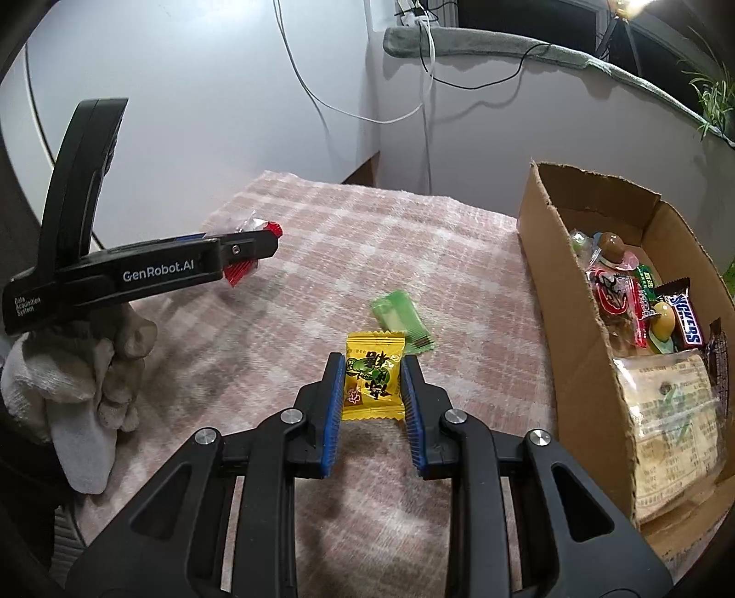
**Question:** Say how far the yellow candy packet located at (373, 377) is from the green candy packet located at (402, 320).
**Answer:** 0.055 m

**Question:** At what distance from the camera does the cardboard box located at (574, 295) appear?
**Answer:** 0.110 m

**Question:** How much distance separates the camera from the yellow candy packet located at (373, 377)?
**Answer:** 0.120 m

